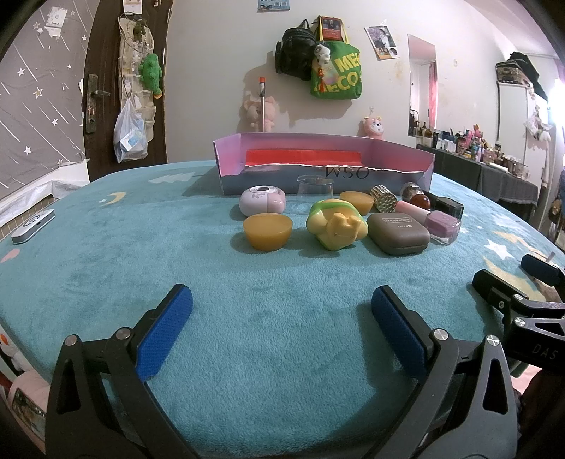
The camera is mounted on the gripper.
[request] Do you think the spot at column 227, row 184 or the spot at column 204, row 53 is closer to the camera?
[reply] the spot at column 227, row 184
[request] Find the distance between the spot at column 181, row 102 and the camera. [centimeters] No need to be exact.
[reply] about 117 centimeters
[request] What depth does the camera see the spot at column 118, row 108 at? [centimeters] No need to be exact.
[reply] about 70 centimeters
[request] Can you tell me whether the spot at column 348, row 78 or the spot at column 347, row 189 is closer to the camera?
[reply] the spot at column 347, row 189
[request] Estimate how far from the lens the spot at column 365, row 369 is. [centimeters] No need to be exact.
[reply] about 7 centimeters
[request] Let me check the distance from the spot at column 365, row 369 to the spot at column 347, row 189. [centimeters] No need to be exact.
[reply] about 23 centimeters
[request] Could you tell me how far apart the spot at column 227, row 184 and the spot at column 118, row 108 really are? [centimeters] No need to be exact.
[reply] about 97 centimeters
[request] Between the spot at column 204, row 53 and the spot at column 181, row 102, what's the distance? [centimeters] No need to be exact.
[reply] about 37 centimeters
